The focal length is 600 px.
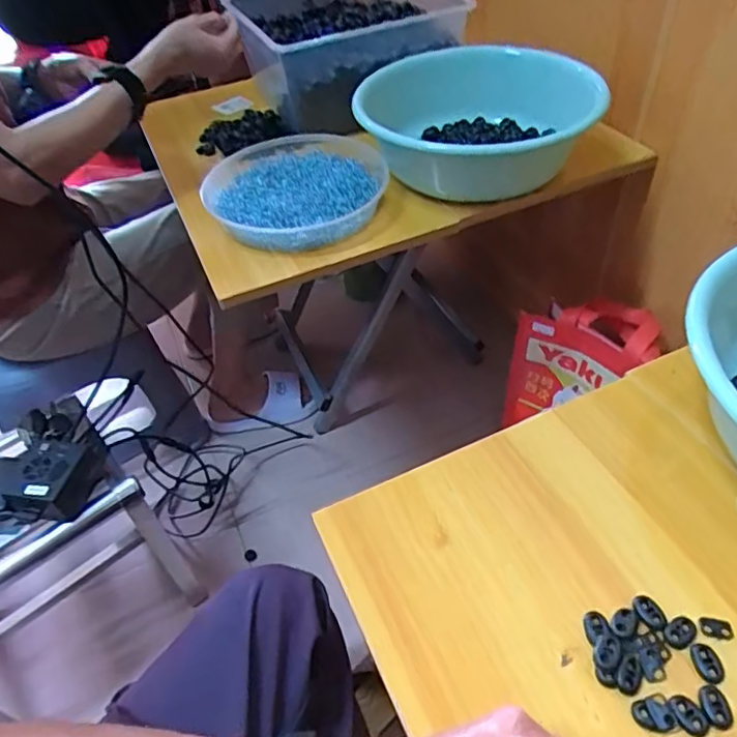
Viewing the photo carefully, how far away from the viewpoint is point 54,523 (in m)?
0.631

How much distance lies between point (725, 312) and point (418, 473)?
0.909 ft

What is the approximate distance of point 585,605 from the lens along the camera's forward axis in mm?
378

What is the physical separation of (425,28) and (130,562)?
81.0 centimetres

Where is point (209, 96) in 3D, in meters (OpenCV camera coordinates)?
(-0.212, -0.363, 0.795)

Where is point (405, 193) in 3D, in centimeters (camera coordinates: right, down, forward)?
(4.5, -21.4, 72.7)

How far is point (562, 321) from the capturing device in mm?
817

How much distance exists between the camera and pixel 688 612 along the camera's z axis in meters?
0.371

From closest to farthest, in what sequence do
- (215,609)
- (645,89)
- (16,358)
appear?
(215,609), (645,89), (16,358)

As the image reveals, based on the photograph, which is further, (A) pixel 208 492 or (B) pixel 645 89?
(A) pixel 208 492

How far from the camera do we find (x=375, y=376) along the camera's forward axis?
3.774 ft

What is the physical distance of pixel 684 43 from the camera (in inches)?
23.91

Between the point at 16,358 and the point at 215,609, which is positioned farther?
the point at 16,358

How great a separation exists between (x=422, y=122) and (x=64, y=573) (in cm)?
76.7

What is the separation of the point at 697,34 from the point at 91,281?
696mm

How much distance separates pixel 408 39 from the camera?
67.8 centimetres

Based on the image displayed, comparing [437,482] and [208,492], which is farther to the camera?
[208,492]

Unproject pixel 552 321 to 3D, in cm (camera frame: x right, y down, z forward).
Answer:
(25.6, -6.6, 82.8)

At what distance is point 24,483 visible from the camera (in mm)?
605

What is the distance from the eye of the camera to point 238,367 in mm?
1007

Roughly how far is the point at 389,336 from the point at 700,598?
2.680 ft

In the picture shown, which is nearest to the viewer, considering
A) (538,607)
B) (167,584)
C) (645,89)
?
(538,607)

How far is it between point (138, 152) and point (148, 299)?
363 millimetres
